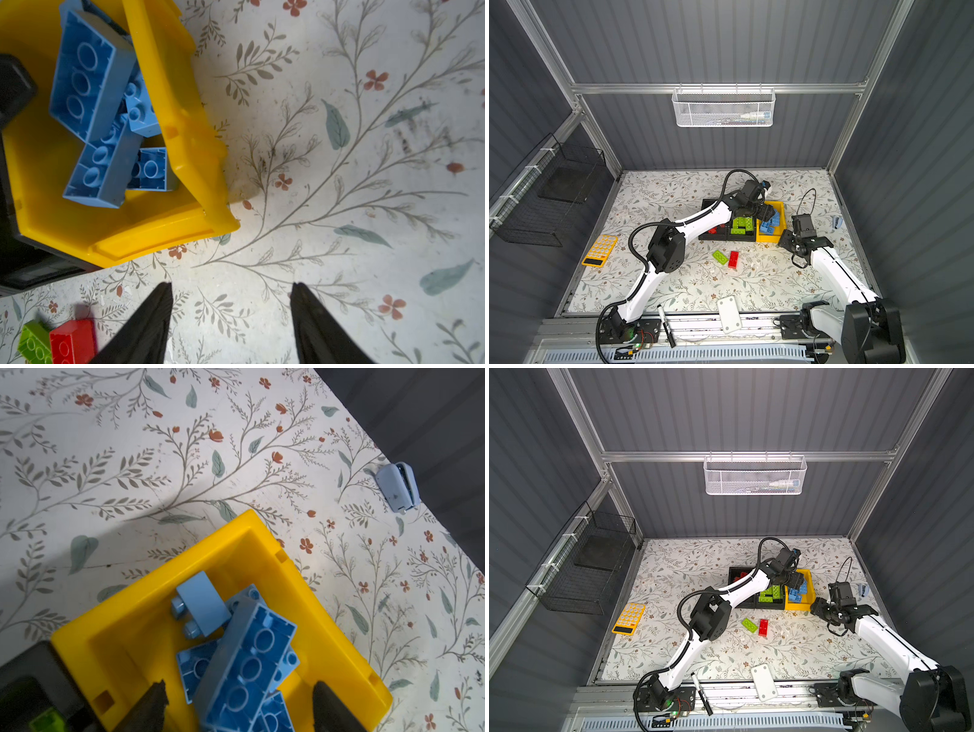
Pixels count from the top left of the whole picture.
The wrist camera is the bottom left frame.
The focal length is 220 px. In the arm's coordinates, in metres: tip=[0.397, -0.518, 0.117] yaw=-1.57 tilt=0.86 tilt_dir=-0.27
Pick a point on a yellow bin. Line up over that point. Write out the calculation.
Yellow bin: at (333, 644)
Going straight down, the gripper lands at: (224, 687)
Offset right in the image ≈ 0.062 m
Offset up in the image ≈ 0.020 m
Image right, in the arm's axes = (cos(yaw), sin(yaw)) = (cos(-1.57), sin(-1.57)) = (0.001, -1.000)
Image up, in the arm's axes = (-sin(yaw), cos(yaw)) = (1.000, 0.001)
Move = offset right × image right + offset up × image up = 0.062 × (0.001, -1.000) + 0.020 × (1.000, 0.001) = (0.020, -0.062) m
Target = tip + move = (0.397, -0.518) + (0.020, -0.062) = (0.417, -0.580) m
Length of the move = √(0.020² + (-0.062)²) = 0.065 m
Lined up to begin with (within 0.02 m)? 0.065 ≥ 0.02, so no
